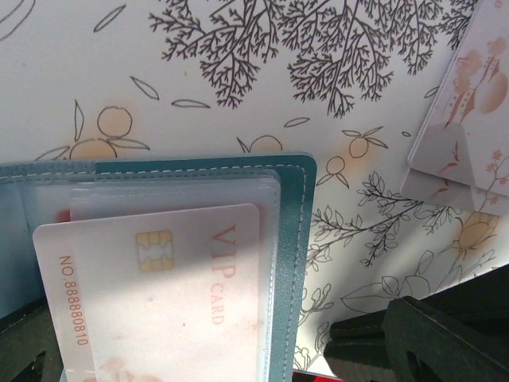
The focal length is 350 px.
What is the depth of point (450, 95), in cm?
10.5
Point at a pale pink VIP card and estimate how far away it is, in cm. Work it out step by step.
Location: (151, 274)
Edges: (47, 299), (258, 292)
Size in the image = sqrt((258 - 47)^2 + (299 - 292)^2) = 211 px
Physical size: about 5.5 cm
Depth = focal length * physical size / size in the image = 350 * 5.5 / 211 = 9.1 cm
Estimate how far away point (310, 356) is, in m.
0.133
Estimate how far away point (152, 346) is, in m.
0.095
